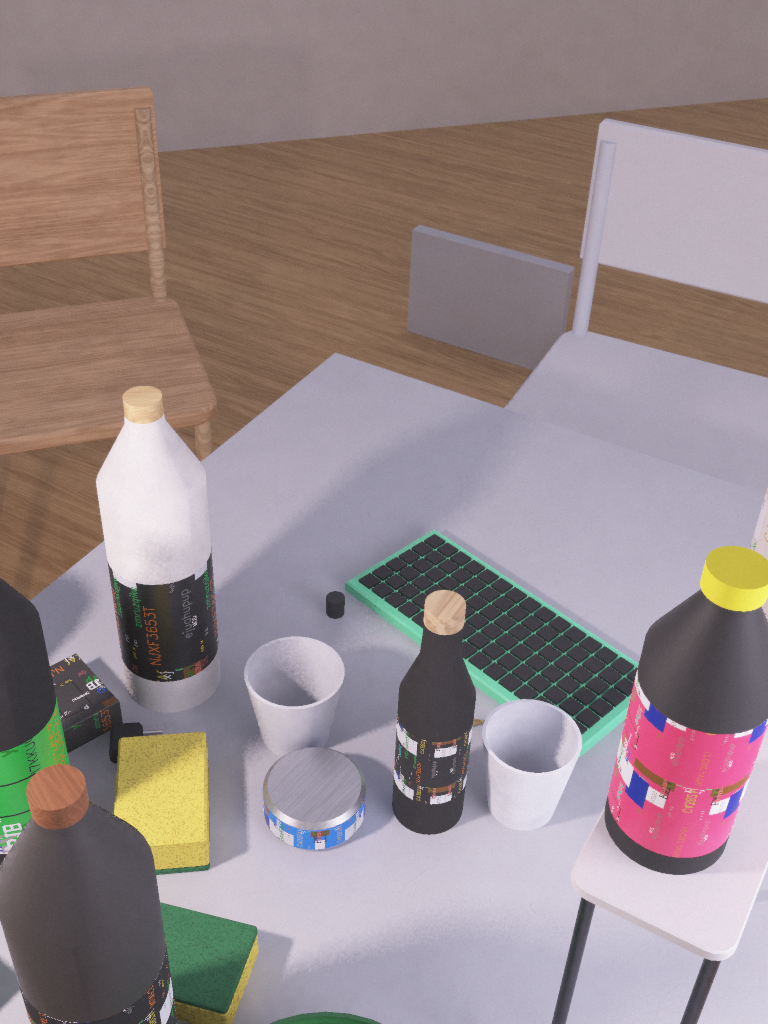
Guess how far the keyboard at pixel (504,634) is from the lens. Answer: The distance between the lens and the keyboard at pixel (504,634) is 45 in.
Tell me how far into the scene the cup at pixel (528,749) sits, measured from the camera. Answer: Measured from the camera, the cup at pixel (528,749) is 39 in away.
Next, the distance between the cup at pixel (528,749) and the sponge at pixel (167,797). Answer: The real-world distance between the cup at pixel (528,749) and the sponge at pixel (167,797) is approximately 12 in.
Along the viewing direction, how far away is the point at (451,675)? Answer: The point at (451,675) lies at roughly 34 in from the camera.
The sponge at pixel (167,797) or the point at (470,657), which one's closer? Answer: Of the two, the point at (470,657) and the sponge at pixel (167,797), the one nearest the camera is the sponge at pixel (167,797).
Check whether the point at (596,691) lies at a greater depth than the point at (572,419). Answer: no
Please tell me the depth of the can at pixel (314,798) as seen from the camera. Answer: The can at pixel (314,798) has a depth from the camera of 38 in.
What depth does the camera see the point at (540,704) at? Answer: The point at (540,704) appears at a camera distance of 38 in.
